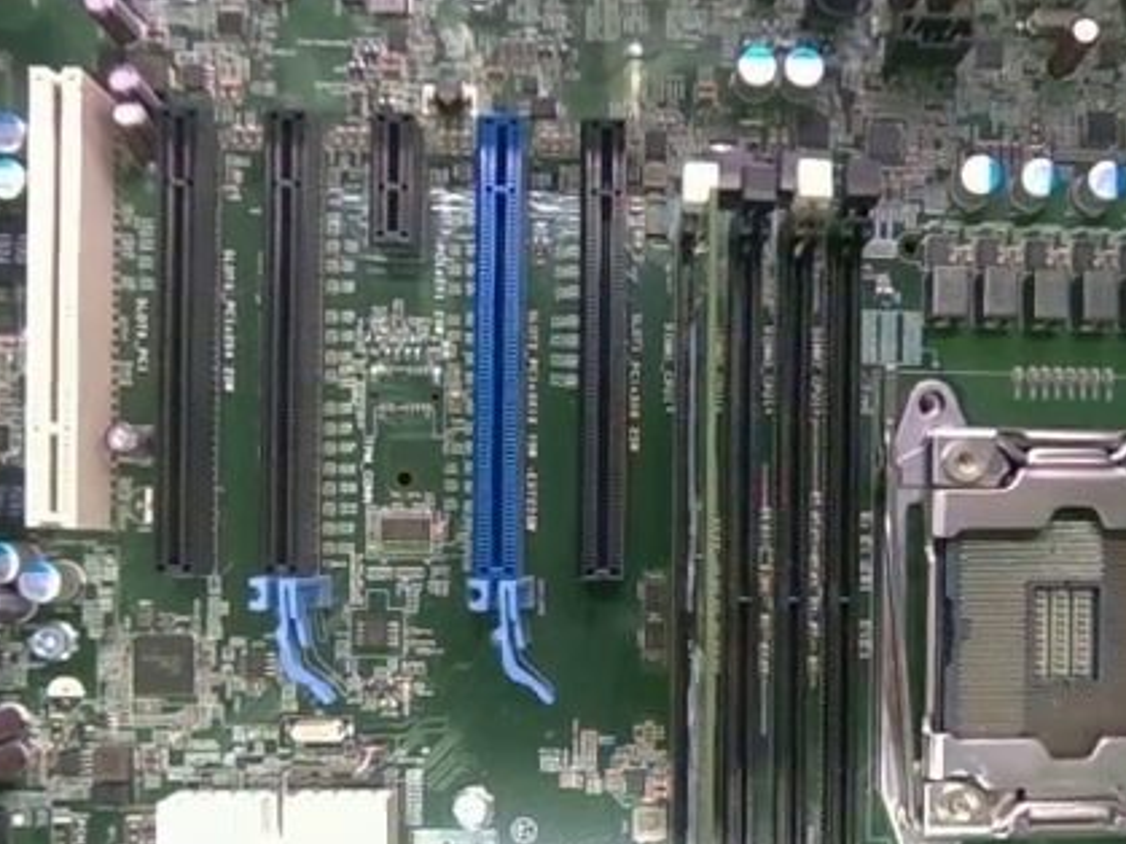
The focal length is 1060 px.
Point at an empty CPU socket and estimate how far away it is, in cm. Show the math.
Pixel: (1062, 614)
Edges: (1072, 431), (1072, 834)
Size in pixels = 834 − 431 = 403 px
Physical size ≈ 8.3 cm
Depth = focal length × physical size / size in pixels = 1060 × 8.3 / 403 = 21.8 cm
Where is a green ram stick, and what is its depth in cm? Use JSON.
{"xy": [691, 528], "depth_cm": 21.7}
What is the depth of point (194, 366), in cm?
21.1
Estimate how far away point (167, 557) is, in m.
0.21
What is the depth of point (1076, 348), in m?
0.22
